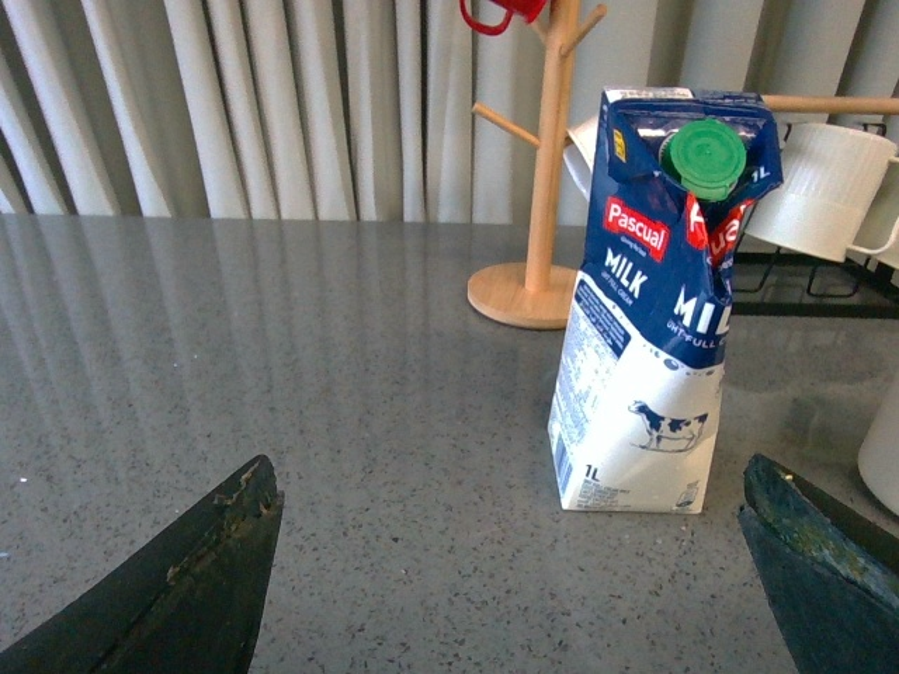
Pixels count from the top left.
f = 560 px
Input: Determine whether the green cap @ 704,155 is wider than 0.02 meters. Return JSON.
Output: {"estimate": true}
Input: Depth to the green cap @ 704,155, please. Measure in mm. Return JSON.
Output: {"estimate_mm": 218}
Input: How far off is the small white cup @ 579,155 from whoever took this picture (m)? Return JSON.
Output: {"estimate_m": 0.453}
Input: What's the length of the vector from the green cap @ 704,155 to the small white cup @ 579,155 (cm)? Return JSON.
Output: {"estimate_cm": 24.8}
